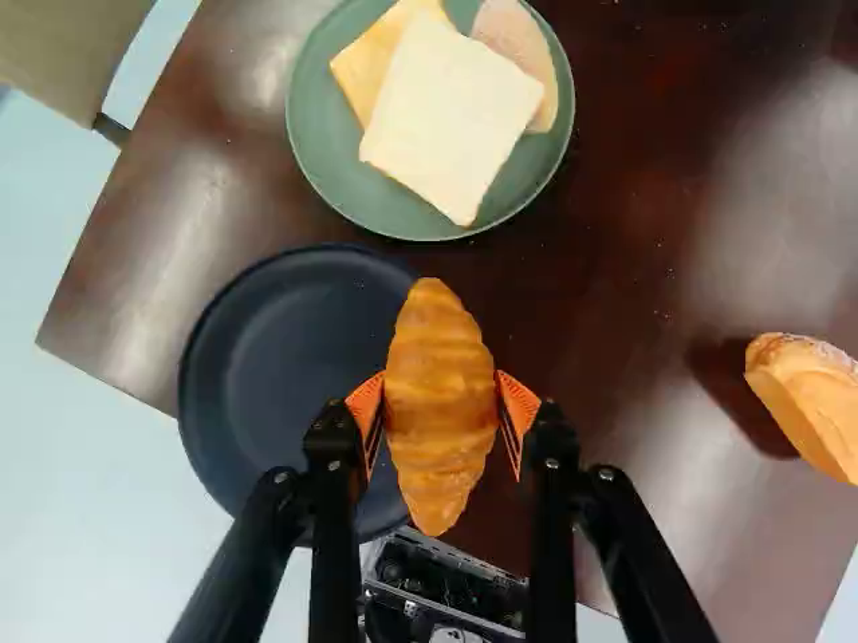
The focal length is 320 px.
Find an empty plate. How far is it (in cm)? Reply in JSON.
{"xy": [268, 389], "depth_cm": 29.0}
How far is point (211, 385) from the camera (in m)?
0.282
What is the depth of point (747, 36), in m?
0.293
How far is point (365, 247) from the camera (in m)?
0.277
